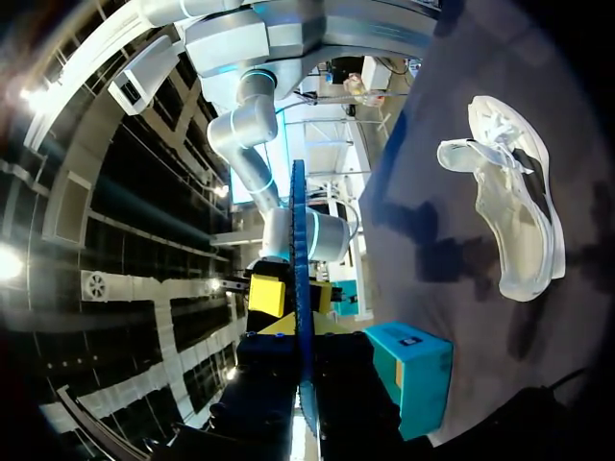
<question>From this vantage point, how far off is the insole located at (299, 241)? Tell me briefly.</question>
<answer>The camera is separated from the insole located at (299, 241) by 0.10 meters.</answer>
<question>Along the viewing direction, how far away is the surface at (374, 333)? Tell me briefly.</question>
<answer>The camera sees the surface at (374, 333) at a depth of 0.59 meters.</answer>
<question>Assess if the surface at (173, 104) is at a larger distance from the camera than the surface at (207, 271). Reply YES or NO.</question>
<answer>NO</answer>
<question>What's the distance to the surface at (346, 78) from the camera position? Tell me briefly.</question>
<answer>The surface at (346, 78) lies at roughly 1.96 meters from the camera.</answer>
<question>how far apart the surface at (424, 105) and the surface at (346, 78)
Tell me briefly.</question>
<answer>Measured in 3D, the distance from the surface at (424, 105) to the surface at (346, 78) is 2.31 meters.</answer>
<question>How far does the camera sit from the surface at (205, 226)? Tell me briefly.</question>
<answer>In camera coordinates, the surface at (205, 226) has a depth of 5.47 meters.</answer>
